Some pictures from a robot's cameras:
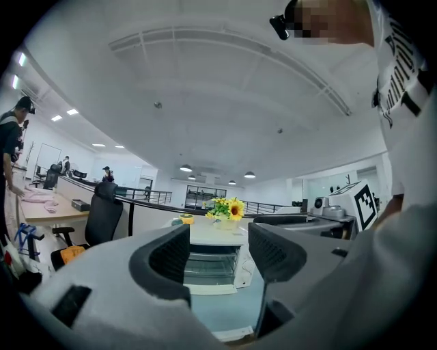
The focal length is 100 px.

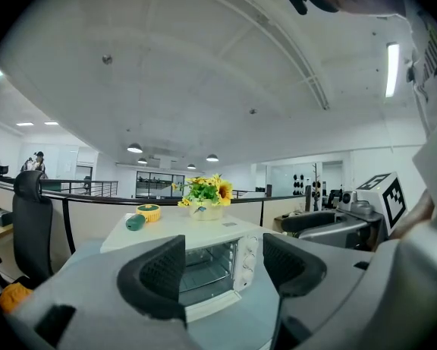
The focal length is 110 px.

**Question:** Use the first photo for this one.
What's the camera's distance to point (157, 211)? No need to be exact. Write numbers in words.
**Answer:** Eighty-five centimetres

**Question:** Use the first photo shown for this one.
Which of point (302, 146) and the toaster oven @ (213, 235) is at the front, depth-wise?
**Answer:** The toaster oven @ (213, 235)

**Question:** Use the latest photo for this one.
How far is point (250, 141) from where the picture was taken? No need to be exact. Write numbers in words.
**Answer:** Four hundred twenty-five centimetres

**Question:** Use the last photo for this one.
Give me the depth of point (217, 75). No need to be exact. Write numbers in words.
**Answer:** Two hundred thirteen centimetres

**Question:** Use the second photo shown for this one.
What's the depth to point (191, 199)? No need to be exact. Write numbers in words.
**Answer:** Thirty-six centimetres

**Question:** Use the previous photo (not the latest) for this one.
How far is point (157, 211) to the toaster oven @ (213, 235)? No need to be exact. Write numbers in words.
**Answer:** Seventy-three centimetres

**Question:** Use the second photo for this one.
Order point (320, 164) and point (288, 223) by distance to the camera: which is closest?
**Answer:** Point (288, 223)

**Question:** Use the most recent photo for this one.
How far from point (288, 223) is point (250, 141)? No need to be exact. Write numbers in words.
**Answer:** Four hundred forty-five centimetres

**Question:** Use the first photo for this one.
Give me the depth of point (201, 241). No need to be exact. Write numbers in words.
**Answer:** Thirty-three centimetres

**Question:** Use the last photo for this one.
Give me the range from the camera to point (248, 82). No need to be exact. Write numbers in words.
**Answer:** Two hundred twenty-three centimetres

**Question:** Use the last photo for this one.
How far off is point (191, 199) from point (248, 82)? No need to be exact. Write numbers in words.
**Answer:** Three hundred four centimetres

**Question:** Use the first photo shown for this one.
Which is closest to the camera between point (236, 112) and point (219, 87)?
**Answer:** Point (219, 87)

